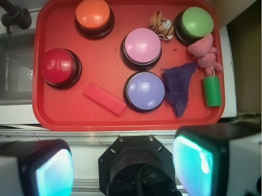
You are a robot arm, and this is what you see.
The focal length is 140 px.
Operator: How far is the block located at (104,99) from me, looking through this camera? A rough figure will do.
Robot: 0.27 m
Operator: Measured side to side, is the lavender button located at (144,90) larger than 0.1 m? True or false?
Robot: False
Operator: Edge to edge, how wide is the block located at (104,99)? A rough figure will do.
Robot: 0.03 m
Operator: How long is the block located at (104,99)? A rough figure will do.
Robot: 0.09 m
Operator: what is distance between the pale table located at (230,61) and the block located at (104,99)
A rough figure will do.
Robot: 0.30 m
